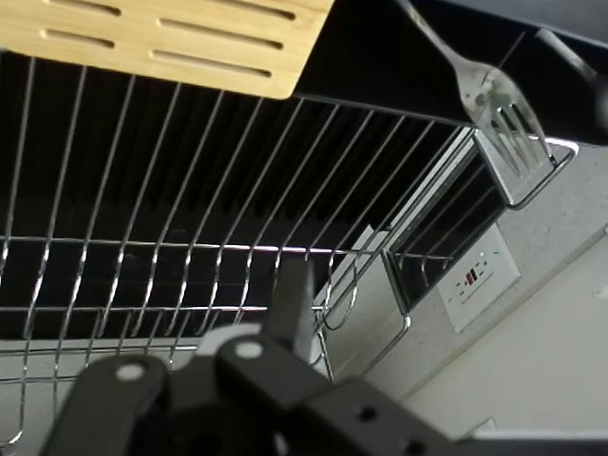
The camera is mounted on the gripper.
Going by depth from the camera, is the fork at [489, 92] the nearer one relative to the point at [187, 406]? Answer yes or no. no
How far away from the viewer does the point at [272, 311] sit? Give it in inches. Just the number. 5.1
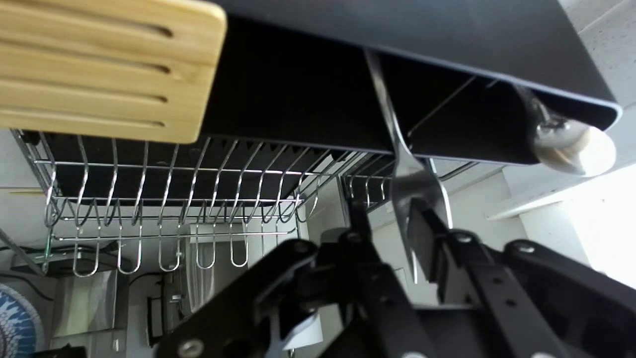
Going by depth from the camera, is the slotted wooden block at [109, 64] the nearer one relative to the point at [163, 131]? Answer yes or no. yes
How far away from the viewer does the spoon at [573, 146] sit? Give it in inches. Just the number. 7.7
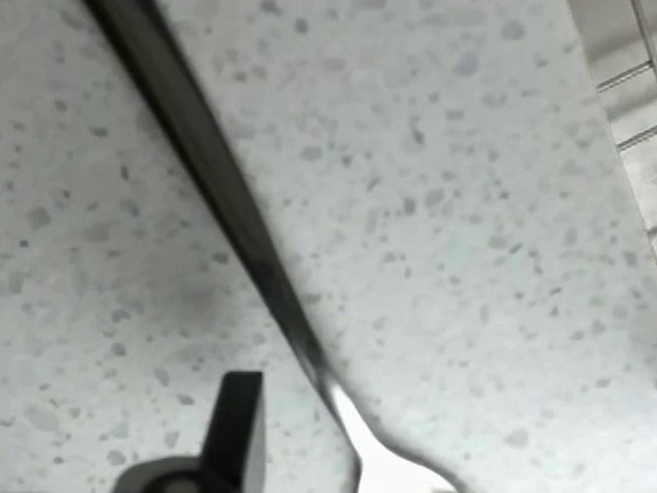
Going by depth from the camera, is the silver fork at [403, 488] the nearer one relative to the point at [201, 49]? Answer yes or no. no
How far away from the viewer does the point at [214, 273] sit? Give it in inches. Just the number. 6.2
